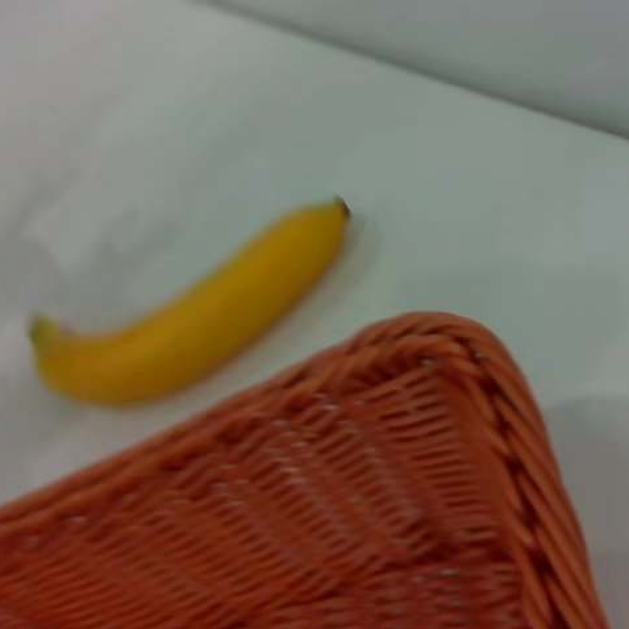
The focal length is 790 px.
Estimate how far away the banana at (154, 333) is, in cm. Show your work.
Actual size ≈ 16.1 cm
Edge pixels: (42, 379), (336, 261)
Size in the image = √((336 - 42)² + (379 - 261)²) = 317 px
Distance = focal length · actual size / size in the image = 790 · 16.1 / 317 = 40.1 cm
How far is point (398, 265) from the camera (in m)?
0.409
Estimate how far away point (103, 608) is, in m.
0.288
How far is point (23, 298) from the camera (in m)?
0.477
